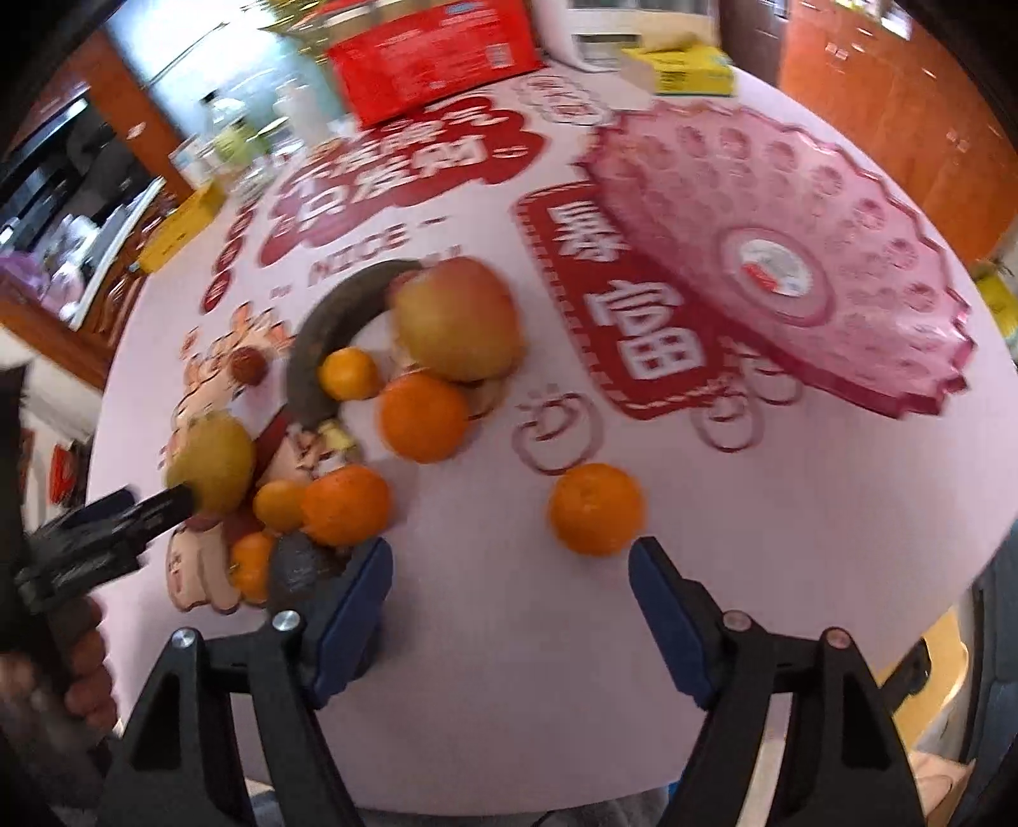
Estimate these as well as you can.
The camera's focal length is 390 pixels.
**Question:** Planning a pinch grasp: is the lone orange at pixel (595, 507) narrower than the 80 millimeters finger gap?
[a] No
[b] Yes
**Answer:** b

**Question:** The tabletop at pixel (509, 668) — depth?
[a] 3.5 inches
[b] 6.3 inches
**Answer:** b

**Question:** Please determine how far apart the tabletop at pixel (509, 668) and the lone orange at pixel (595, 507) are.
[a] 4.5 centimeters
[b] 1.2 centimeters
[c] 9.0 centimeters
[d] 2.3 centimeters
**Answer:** c

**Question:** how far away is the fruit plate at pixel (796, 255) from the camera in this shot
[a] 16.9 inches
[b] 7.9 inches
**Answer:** b

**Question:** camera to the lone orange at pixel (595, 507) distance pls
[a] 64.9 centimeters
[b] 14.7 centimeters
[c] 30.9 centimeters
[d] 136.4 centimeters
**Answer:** b

